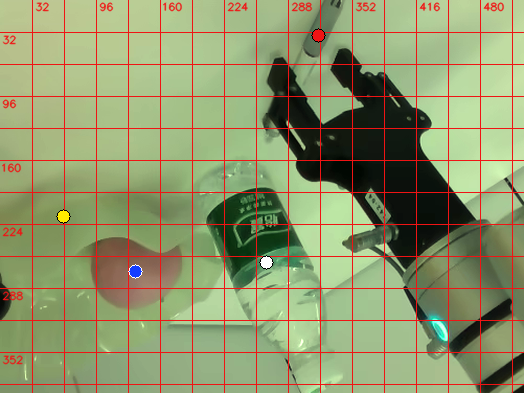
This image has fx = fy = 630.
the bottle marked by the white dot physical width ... 59 mm
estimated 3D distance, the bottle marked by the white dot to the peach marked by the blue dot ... 98 mm
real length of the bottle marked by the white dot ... 179 mm
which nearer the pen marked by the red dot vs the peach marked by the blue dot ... the pen
